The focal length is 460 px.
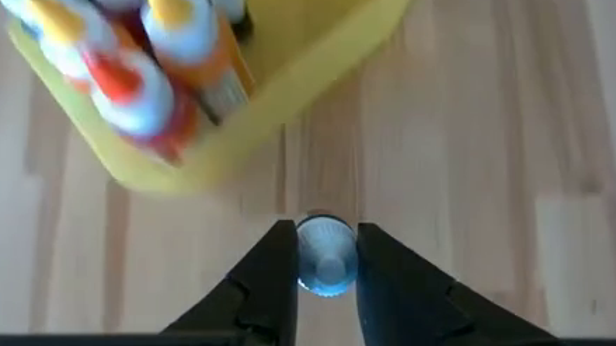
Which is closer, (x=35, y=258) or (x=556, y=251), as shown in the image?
(x=556, y=251)

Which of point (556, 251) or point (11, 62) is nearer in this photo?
point (556, 251)

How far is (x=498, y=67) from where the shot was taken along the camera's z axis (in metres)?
0.263

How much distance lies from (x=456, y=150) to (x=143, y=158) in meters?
0.164

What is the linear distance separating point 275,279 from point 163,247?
0.645ft

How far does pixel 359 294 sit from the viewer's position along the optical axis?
9.6 centimetres

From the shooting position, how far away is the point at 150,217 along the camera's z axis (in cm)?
25.8

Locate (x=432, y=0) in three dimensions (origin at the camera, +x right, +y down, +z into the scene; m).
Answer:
(0.076, -0.105, 0.276)

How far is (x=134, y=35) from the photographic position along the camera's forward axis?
0.630 feet

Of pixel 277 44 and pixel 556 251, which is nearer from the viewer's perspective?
pixel 556 251

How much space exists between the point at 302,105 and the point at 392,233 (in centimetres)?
8.8

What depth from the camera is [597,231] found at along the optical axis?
0.779 ft

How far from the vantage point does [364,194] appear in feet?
0.826

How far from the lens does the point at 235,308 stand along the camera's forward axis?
0.209 feet

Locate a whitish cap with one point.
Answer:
[326,255]

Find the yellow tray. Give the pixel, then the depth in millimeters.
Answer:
[305,9], 282 millimeters

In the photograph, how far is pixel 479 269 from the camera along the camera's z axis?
23.8cm

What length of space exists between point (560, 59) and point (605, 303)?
0.134 m

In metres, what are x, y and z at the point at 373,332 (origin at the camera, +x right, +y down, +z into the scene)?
(0.012, 0.030, 0.087)
